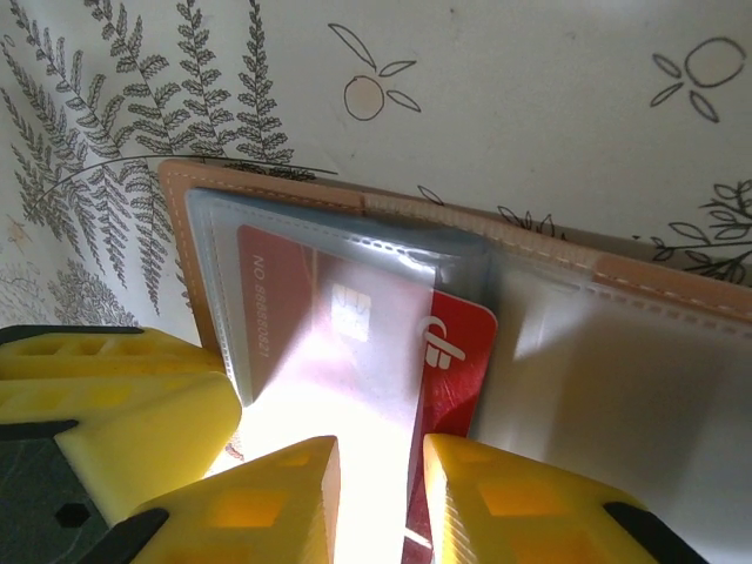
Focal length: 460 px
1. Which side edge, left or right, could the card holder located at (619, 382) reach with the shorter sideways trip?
Right.
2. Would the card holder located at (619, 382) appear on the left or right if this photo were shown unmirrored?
Right.
